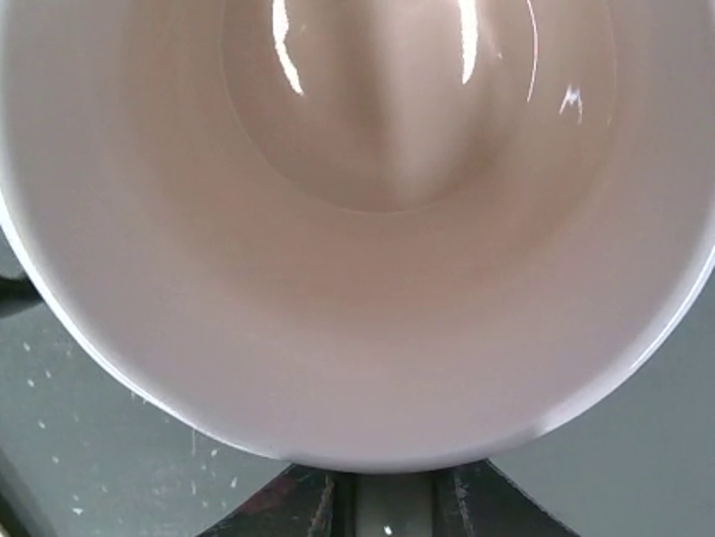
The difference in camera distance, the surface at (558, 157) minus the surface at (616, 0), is 2.1 centimeters.
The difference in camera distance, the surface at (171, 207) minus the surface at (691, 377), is -7.9 centimeters.
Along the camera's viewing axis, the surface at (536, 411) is 9.1 centimeters out.
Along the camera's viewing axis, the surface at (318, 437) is 9.5 centimeters out.
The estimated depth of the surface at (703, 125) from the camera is 8.4 centimeters.
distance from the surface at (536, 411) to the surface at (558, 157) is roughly 5.5 centimeters
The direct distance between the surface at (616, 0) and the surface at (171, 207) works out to 7.9 centimeters.
